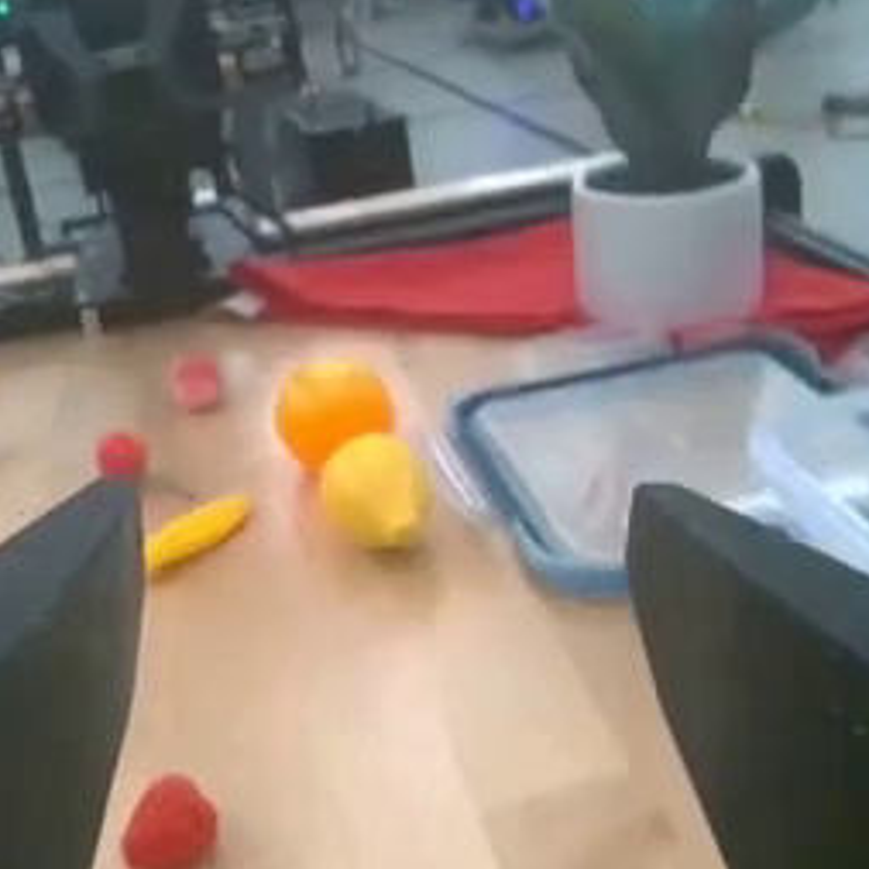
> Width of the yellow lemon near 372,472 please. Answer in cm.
4.2 cm
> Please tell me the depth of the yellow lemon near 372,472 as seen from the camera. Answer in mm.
434 mm
